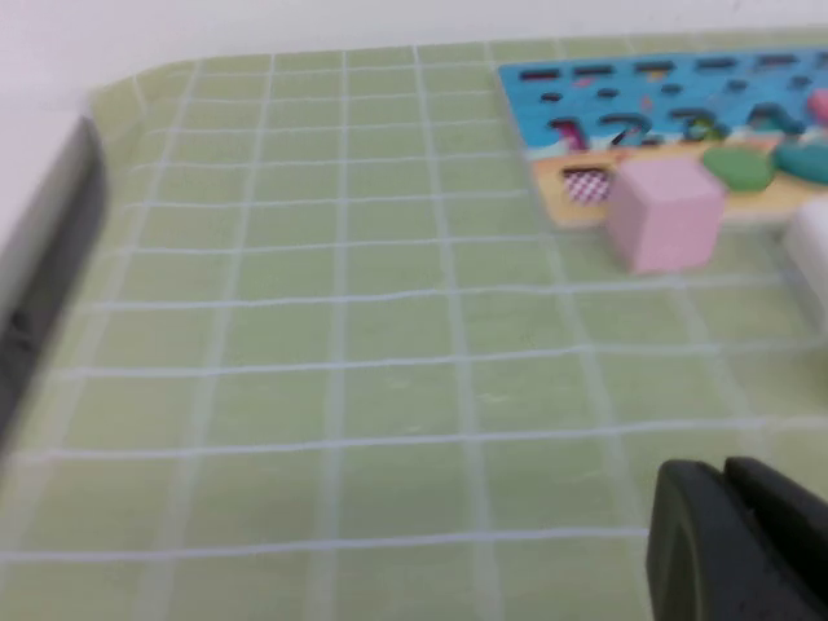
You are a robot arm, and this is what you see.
I need the width of the pink cube near x=665, y=201. (in cm) Reply in plain English. -> The real-world width of the pink cube near x=665, y=201 is close to 4.6 cm.
Need the farther of the pink cube near x=665, y=201 and the blue board near x=663, y=97 from the camera. Reply in plain English. -> Depth comparison of the pink cube near x=665, y=201 and the blue board near x=663, y=97: the farther is the blue board.
